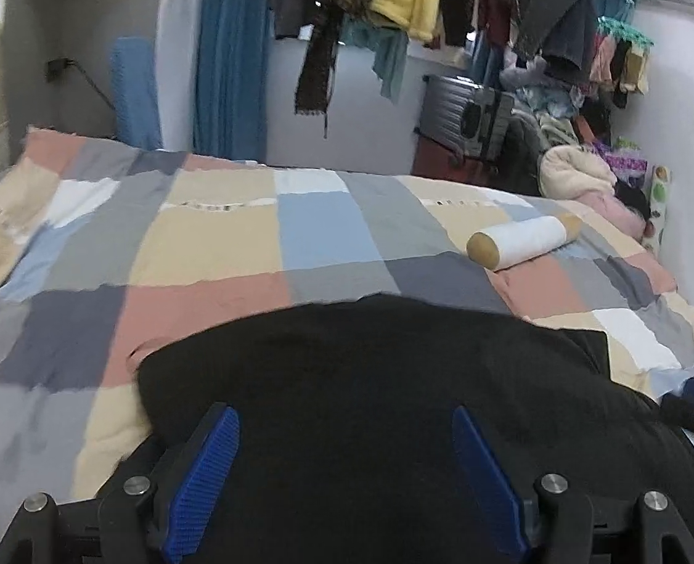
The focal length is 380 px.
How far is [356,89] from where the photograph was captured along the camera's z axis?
2.12m

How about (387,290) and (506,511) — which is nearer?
(506,511)

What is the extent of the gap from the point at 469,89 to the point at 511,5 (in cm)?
54.3

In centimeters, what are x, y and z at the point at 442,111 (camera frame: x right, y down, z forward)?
(54.8, -99.7, 199.7)

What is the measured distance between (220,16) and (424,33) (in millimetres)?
1226

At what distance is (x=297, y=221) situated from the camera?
2.316ft

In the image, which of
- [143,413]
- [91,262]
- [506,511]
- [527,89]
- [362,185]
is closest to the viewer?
[506,511]

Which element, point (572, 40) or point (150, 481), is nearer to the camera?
point (150, 481)

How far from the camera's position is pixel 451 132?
6.364ft

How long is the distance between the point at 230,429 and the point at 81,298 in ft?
1.57

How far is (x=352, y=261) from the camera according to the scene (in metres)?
0.62

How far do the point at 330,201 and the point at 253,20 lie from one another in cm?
161.2

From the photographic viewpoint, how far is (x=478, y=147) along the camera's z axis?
1853 mm

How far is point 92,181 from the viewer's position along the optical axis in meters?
0.73

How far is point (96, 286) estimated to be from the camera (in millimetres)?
466

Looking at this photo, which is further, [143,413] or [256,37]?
[256,37]

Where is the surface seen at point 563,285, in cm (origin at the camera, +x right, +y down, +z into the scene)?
(42.9, 0.1, 66.4)

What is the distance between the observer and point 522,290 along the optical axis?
0.62m

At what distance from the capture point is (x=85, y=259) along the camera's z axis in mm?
511

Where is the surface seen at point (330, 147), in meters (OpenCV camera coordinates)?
(-0.104, -0.863, 2.325)

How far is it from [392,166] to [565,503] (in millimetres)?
2559

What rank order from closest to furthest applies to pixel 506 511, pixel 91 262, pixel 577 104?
pixel 506 511, pixel 91 262, pixel 577 104

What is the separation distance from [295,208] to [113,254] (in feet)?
1.19
